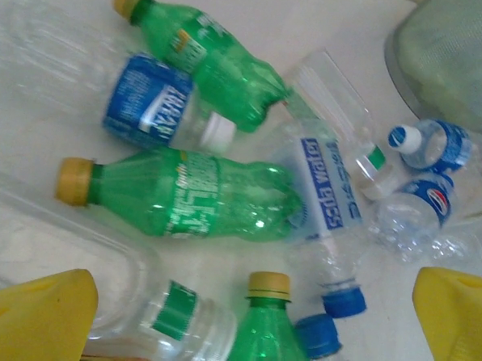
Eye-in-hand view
Q: If the picture stays fixed, which way must the frame move to put the bin located at (x=458, y=46) in the centre, left or right?
A) right
B) left
A: A) right
Q: Would a small pan to the left move the bin located at (x=458, y=46) closer to the edge of the picture?
A) yes
B) no
A: A) yes
